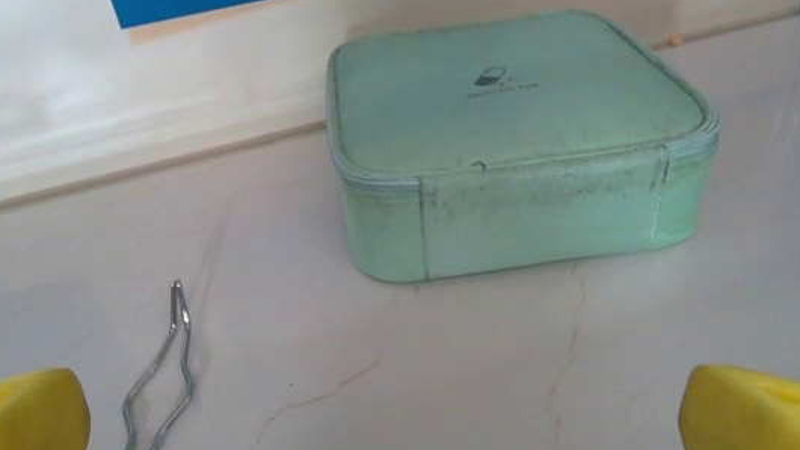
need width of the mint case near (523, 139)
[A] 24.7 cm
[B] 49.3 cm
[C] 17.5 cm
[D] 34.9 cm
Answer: A
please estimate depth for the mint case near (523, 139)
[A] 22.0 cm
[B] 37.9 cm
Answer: B
